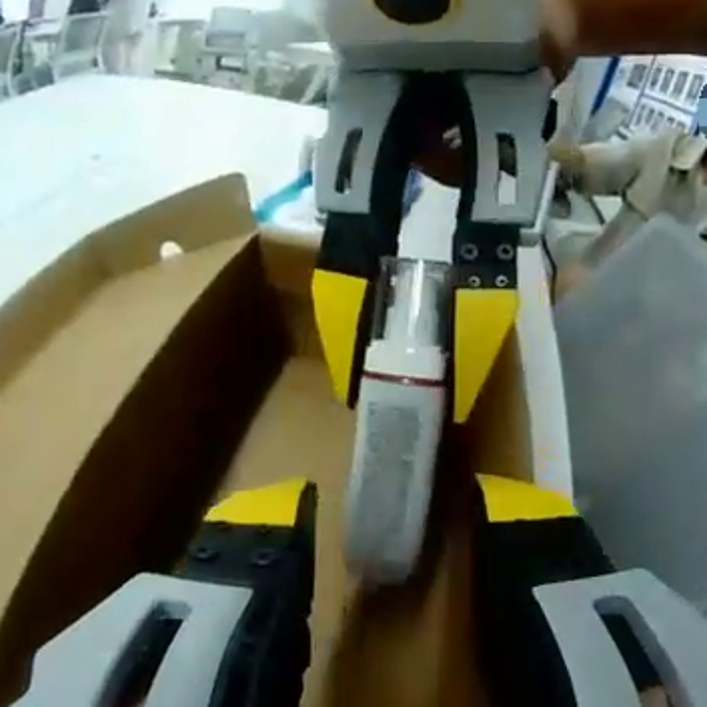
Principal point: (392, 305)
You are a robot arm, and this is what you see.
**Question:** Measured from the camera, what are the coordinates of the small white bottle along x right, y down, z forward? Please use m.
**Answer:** [0.003, 0.025, 0.134]

